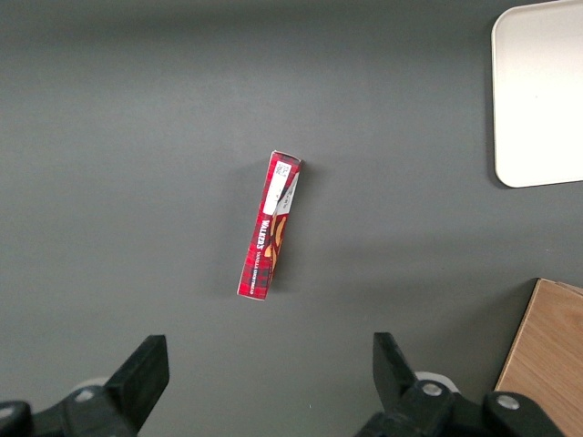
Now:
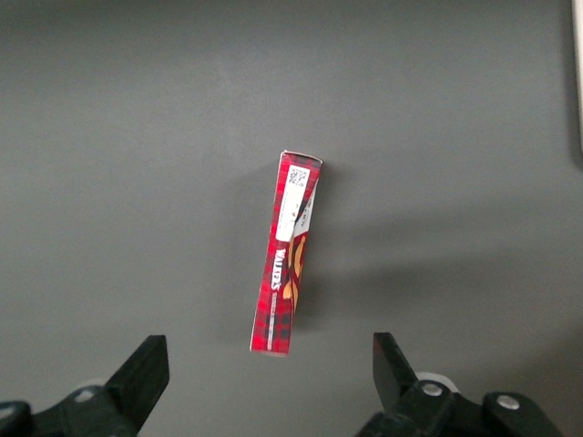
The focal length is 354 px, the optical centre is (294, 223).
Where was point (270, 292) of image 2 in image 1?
[255, 251]
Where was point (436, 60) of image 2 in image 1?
[394, 93]
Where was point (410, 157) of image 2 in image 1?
[369, 164]
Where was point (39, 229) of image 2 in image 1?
[79, 195]
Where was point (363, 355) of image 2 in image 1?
[323, 313]
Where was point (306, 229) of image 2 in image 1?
[287, 212]
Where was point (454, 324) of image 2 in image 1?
[394, 294]
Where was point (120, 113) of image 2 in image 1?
[153, 110]
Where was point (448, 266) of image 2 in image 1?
[393, 249]
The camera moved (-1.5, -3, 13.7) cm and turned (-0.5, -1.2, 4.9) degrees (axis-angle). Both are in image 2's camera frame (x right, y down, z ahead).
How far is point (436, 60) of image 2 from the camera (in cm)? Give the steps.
Match in image 1: (394, 93)
Lens distortion: small
Corrected for the turn = (394, 93) rotated by (0.5, 1.2, -4.9) degrees = (391, 80)
Shift in x = 391 - 436 = -45 px
Pixels from centre = 391 - 294 = 97 px
Depth = (focal length * move right - pixels from centre * move ahead) / shift = (354 * (-1.5) - 97 * 13.7) / (-45) = (-531 - 1328.9) / (-45) = -1859.9 / (-45) = 41.3 cm
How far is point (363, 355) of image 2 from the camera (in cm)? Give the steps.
Match in image 1: (323, 313)
Lens distortion: small
Corrected for the turn = (323, 313) rotated by (0.5, 1.2, -4.9) degrees = (338, 307)
Shift in y = 307 - 355 = -48 px
Pixels from centre = 307 - 223 = 84 px
Depth = (focal length * move down - pixels from centre * move ahead) / shift = (354 * (-3) - 84 * 13.7) / (-48) = (-1062 - 1150.8) / (-48) = -2212.8 / (-48) = 46.1 cm
